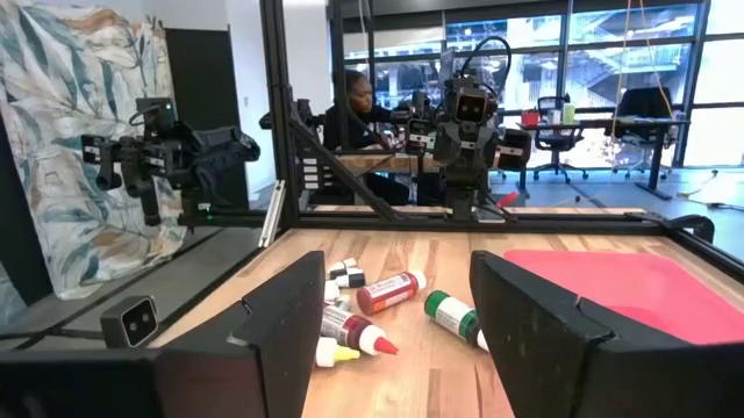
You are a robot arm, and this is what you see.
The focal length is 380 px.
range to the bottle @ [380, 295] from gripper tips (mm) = 369
